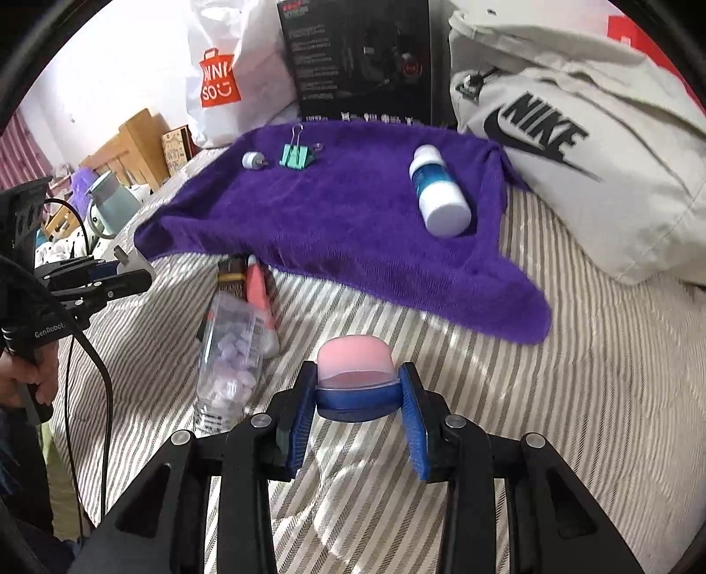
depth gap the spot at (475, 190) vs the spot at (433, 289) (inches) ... 2.8
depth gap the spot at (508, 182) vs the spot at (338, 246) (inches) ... 3.2
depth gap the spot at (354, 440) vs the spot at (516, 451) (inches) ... 2.9
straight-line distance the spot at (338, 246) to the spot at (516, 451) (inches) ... 5.5
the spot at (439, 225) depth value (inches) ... 7.6
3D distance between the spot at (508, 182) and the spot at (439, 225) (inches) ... 5.3
